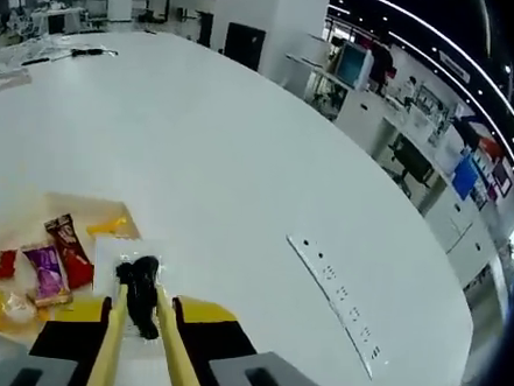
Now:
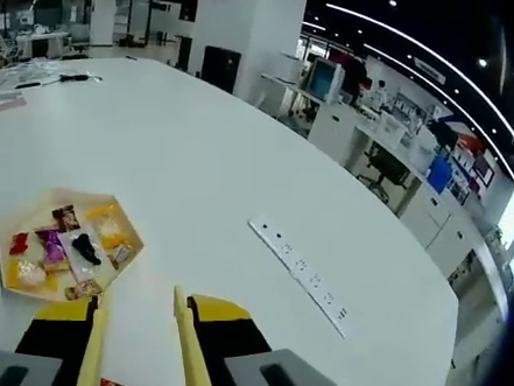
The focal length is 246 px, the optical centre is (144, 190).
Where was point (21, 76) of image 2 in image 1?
[30, 52]
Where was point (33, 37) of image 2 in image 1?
[48, 13]
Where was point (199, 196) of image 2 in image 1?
[231, 201]
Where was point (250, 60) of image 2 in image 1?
[274, 38]
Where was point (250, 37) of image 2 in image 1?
[274, 15]
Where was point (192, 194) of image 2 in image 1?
[222, 198]
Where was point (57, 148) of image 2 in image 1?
[61, 135]
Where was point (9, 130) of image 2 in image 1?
[9, 113]
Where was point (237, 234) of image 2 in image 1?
[274, 254]
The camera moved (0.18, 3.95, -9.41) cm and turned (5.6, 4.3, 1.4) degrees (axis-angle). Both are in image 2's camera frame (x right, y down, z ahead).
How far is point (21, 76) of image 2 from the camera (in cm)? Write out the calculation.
Same point in image 1: (30, 52)
Lens distortion: too large to triangulate
Depth by eye ≈ 102.2 cm
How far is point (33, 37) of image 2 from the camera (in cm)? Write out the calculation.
Same point in image 1: (48, 13)
Lens distortion: too large to triangulate
Depth by eye ≈ 417.9 cm
